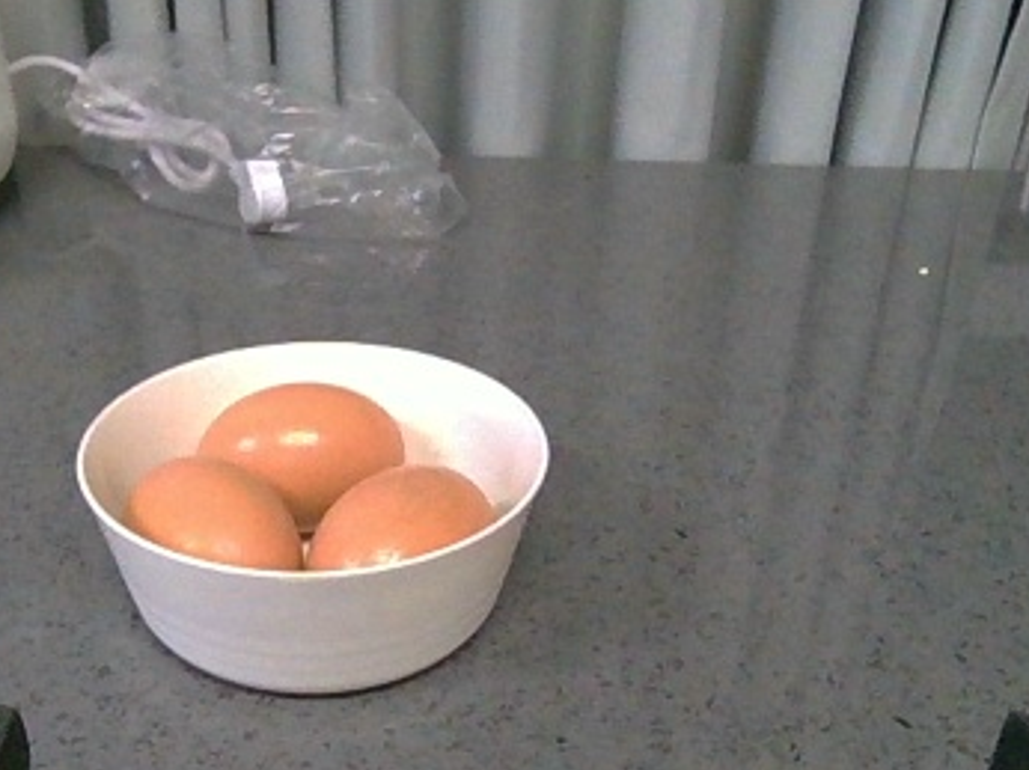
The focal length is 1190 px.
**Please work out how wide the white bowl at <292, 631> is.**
0.104 meters

